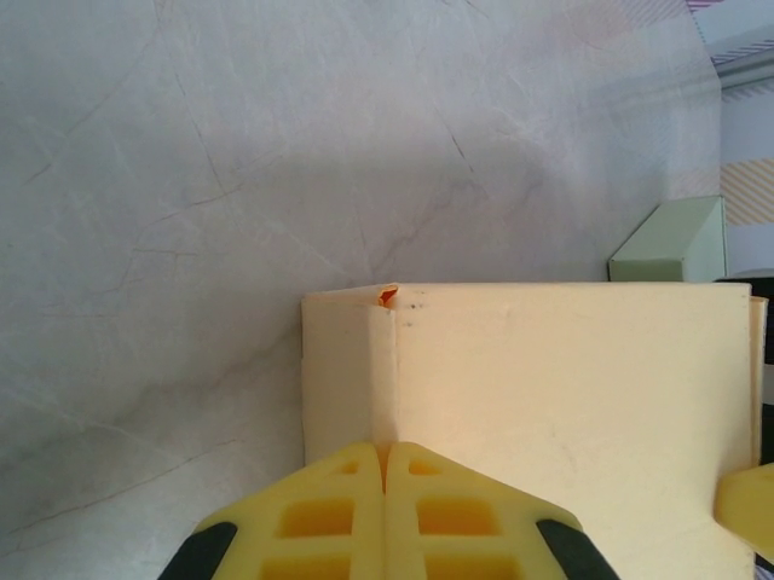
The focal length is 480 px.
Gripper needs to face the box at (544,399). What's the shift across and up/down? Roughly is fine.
right 4 centimeters, then up 0 centimeters
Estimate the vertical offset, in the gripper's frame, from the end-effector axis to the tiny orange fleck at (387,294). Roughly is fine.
up 3 centimeters
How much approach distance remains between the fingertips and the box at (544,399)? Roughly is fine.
2 centimeters
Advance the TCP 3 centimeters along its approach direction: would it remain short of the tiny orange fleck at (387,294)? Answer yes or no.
no
